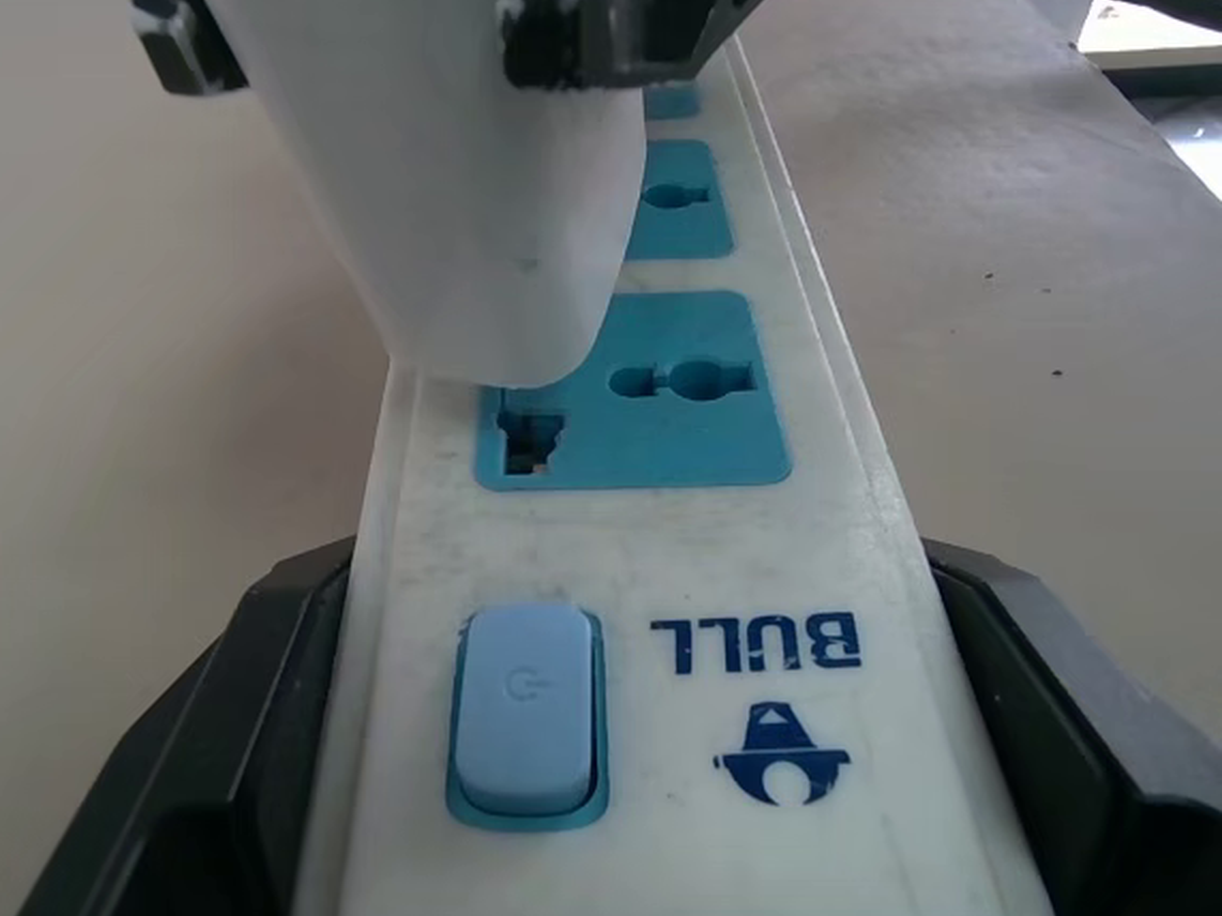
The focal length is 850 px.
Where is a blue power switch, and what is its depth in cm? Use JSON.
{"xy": [527, 711], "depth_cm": 6.8}
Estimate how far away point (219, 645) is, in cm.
7.2
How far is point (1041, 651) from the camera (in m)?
0.07
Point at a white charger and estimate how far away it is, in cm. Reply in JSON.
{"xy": [463, 189], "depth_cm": 6.6}
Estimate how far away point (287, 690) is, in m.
0.07
